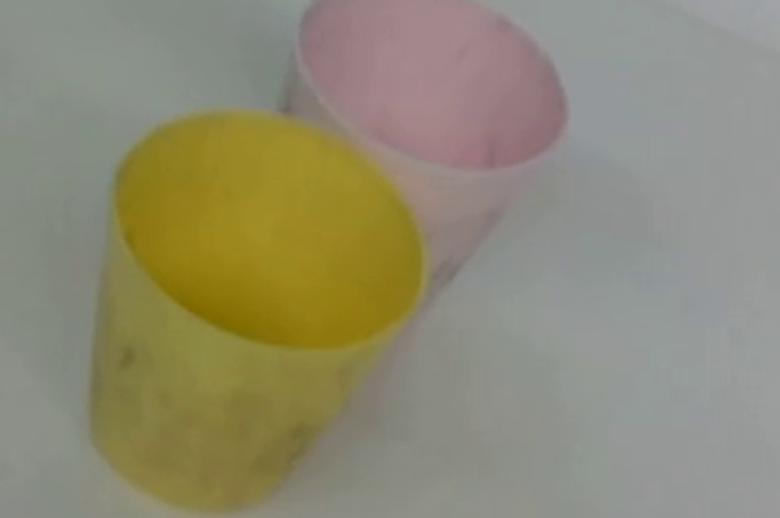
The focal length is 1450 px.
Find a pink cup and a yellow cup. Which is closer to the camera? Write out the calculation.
Pink cup: at (411, 70), depth ≈ 42.8 cm
Yellow cup: at (267, 262), depth ≈ 38.7 cm
Depths: 38.7 < 42.8
Closer to the camera: yellow cup
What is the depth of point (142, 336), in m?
0.331
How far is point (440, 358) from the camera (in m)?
0.444
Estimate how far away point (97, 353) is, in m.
0.367
